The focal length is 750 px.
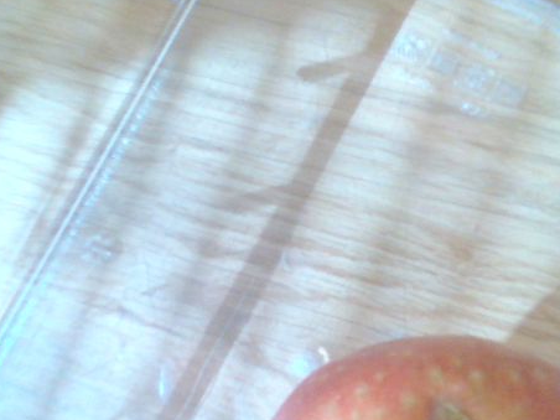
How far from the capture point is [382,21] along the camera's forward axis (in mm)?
234

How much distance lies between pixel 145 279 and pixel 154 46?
73 millimetres

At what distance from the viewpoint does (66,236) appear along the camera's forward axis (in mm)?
233

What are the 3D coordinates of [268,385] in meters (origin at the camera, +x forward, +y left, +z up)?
(0.231, 0.004, -0.053)

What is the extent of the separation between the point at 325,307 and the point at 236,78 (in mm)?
76

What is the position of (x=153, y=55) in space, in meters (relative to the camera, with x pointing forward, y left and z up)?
(0.234, 0.040, 0.049)

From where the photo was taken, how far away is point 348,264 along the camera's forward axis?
0.760 ft

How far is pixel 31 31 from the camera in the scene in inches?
9.25

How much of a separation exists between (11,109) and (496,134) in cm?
15.1

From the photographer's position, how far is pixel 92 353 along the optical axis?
0.232 metres

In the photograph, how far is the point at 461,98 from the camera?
233 millimetres

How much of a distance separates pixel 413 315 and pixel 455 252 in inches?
0.90

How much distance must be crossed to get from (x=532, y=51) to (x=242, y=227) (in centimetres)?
10.3

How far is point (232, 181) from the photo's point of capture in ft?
0.764

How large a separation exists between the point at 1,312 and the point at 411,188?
5.21 inches

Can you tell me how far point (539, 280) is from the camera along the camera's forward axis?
231 mm

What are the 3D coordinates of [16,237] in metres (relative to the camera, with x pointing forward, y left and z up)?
(0.233, 0.082, -0.009)

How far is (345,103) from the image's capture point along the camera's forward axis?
23.3 centimetres
